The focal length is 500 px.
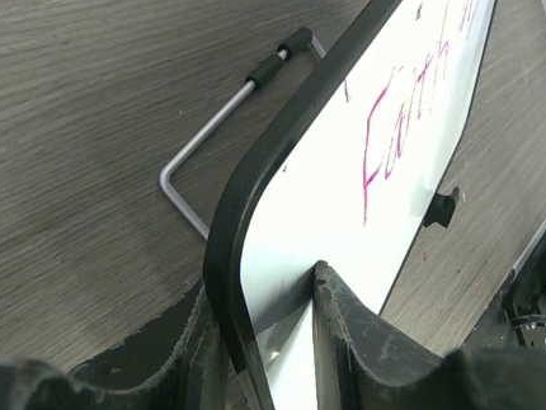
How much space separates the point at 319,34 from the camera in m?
0.333

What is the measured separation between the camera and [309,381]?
0.609ft

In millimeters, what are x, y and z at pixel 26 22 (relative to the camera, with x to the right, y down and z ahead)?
(-103, -76, 209)

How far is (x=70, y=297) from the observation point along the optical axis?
0.204m

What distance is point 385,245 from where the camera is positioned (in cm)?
24.5

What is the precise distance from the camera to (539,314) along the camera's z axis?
1.560 feet

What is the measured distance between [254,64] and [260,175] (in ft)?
0.688

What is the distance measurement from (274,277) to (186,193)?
140mm

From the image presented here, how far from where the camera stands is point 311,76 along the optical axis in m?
0.111

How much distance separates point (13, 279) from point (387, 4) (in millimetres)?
165

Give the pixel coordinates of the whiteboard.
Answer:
[406, 160]

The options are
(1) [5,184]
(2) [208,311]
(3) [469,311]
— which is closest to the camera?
(2) [208,311]

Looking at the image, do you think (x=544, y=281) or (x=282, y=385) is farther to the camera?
(x=544, y=281)

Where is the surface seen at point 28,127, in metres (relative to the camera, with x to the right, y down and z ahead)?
(-0.099, -0.031, 0.203)

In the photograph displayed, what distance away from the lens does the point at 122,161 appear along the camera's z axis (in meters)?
0.228

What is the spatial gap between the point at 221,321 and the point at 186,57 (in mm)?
186

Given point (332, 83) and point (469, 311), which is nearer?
point (332, 83)

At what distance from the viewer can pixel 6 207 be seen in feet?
0.635
